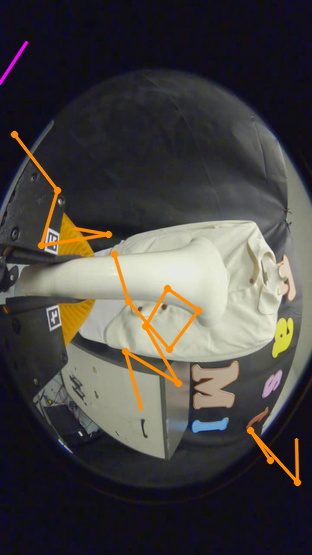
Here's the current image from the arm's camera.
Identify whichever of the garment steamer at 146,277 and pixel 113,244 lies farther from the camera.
pixel 113,244

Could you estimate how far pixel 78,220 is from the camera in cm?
58.7

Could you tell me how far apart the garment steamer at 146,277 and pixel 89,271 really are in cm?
4.7

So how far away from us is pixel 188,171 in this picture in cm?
39.9

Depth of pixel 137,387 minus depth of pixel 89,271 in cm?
23.3

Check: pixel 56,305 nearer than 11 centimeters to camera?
yes

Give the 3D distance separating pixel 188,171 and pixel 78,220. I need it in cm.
62.6

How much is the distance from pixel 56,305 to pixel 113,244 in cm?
67.5

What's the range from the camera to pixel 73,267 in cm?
9.1

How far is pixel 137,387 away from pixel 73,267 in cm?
39.6

